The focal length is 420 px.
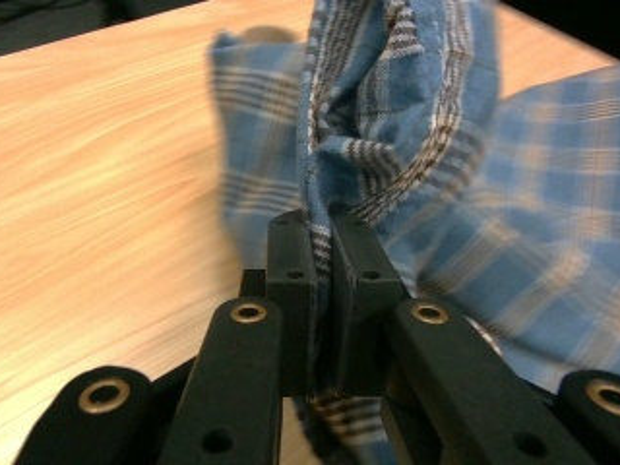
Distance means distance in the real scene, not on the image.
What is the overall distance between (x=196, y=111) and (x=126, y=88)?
0.058 m

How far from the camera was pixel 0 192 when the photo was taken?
225 millimetres

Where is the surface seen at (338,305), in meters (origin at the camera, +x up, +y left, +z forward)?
(-0.015, -0.006, 0.089)

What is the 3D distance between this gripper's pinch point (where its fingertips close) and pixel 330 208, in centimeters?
1.8

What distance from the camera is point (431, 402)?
60 millimetres

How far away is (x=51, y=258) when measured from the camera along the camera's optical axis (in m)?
0.205

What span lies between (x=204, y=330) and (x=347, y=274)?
129 millimetres

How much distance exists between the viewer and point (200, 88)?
1.006 ft

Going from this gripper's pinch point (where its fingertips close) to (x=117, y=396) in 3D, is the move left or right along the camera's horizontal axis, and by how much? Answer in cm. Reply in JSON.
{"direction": "left", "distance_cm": 2.7}

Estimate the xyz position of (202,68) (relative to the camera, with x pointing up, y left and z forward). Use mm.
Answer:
(128, 84, 322)

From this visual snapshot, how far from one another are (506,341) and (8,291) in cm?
23.6

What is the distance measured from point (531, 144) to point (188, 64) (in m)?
0.256

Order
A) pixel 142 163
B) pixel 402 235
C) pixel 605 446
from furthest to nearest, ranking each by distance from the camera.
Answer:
1. pixel 142 163
2. pixel 402 235
3. pixel 605 446

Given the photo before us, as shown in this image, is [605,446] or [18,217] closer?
[605,446]

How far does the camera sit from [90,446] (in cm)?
4.7

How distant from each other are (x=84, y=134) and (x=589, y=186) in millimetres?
319

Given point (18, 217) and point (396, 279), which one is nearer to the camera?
point (396, 279)

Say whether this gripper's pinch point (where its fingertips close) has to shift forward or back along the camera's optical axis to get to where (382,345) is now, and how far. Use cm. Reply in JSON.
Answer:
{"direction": "back", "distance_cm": 3.2}

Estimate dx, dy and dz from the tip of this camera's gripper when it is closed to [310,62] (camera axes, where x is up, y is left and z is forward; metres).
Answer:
(0.055, 0.000, 0.004)

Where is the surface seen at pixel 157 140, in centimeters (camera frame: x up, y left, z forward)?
(6.0, 9.9, 26.7)

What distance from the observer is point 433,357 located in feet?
0.211

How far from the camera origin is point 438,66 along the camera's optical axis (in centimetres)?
11.7

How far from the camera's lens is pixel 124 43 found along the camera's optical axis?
1.087 ft

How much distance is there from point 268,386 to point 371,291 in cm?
3.1

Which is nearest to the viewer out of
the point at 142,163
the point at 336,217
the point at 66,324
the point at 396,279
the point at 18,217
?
the point at 396,279

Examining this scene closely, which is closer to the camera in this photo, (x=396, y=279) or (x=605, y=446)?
(x=605, y=446)

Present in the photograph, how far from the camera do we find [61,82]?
0.954 ft
